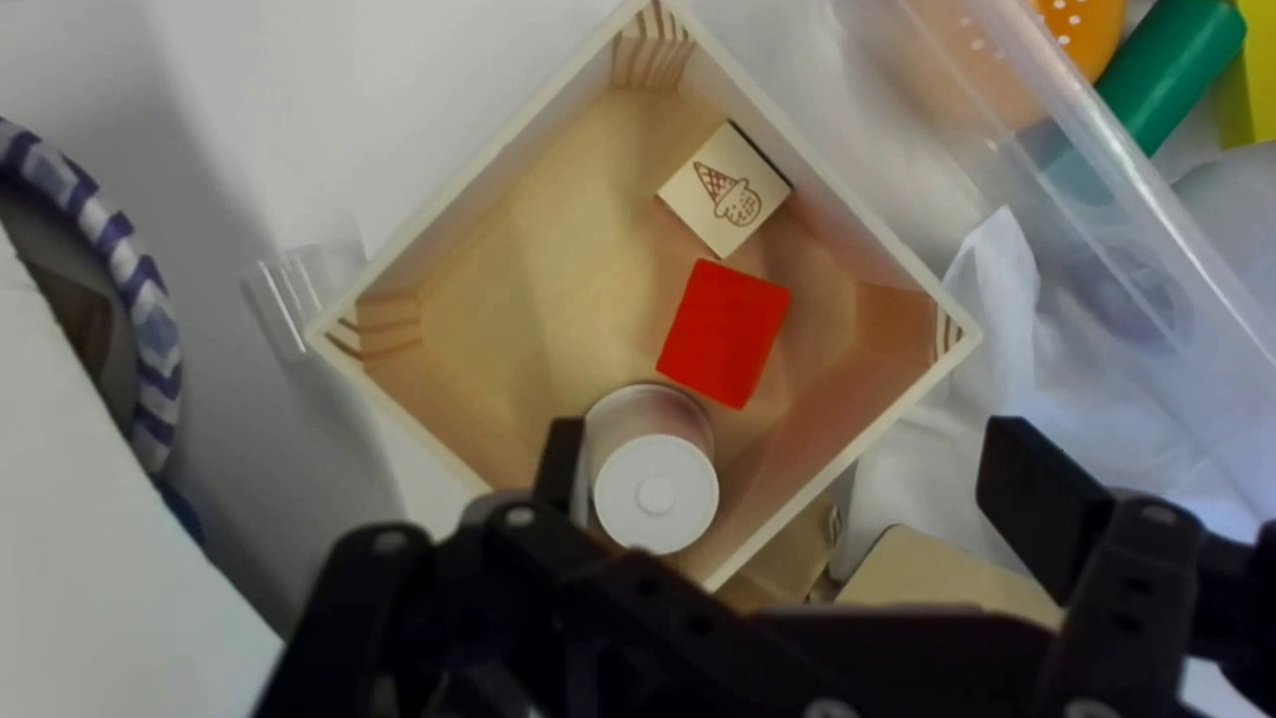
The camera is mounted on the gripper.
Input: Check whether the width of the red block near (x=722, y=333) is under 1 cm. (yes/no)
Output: no
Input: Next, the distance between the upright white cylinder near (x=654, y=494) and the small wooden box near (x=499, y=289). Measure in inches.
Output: 3.6 in
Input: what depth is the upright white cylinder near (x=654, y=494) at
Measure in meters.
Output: 0.219 m
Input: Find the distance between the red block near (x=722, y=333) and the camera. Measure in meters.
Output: 0.232 m
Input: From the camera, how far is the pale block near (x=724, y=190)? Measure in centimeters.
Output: 22.5 cm
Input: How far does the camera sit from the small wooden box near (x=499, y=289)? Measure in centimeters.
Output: 25.7 cm
